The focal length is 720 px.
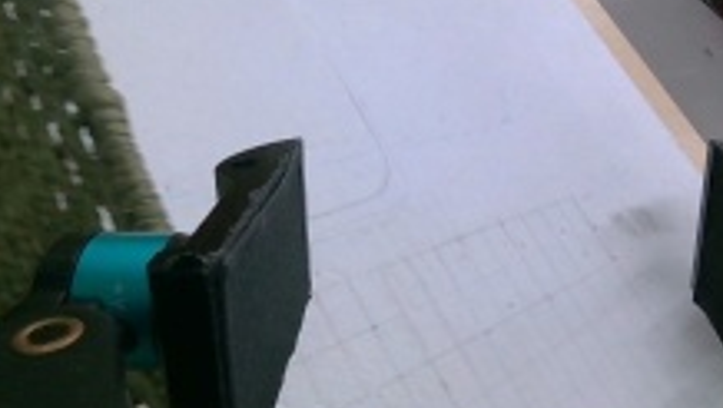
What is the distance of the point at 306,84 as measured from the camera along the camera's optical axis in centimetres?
37.5

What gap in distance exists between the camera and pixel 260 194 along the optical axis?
87mm

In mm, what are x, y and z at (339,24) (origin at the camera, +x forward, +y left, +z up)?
(419, 12, 105)

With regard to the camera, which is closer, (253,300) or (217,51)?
(253,300)

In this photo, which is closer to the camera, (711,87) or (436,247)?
(436,247)

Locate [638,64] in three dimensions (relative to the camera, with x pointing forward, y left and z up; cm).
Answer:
(67.4, -27.1, 13.6)

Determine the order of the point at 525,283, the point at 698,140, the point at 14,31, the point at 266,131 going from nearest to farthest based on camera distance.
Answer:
the point at 14,31 → the point at 266,131 → the point at 525,283 → the point at 698,140

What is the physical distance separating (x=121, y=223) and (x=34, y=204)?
4.3 cm

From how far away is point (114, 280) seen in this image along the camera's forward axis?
0.081 meters

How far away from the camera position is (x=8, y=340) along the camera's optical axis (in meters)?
0.070

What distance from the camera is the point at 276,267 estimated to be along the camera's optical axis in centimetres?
9.0

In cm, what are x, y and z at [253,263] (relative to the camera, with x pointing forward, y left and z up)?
(8.2, 1.2, -0.6)

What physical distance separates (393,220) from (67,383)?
294mm

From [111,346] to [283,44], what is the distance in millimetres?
329

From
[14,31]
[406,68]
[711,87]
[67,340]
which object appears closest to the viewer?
[67,340]

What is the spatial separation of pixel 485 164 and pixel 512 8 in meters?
0.190

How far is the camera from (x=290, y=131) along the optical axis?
1.149 ft

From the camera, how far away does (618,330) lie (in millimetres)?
407

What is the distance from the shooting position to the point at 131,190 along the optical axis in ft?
0.478

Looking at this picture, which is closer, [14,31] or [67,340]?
[67,340]

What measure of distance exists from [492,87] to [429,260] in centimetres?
16.9

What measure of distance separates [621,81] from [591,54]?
35 mm

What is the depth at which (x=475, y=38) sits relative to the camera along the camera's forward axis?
0.498 m
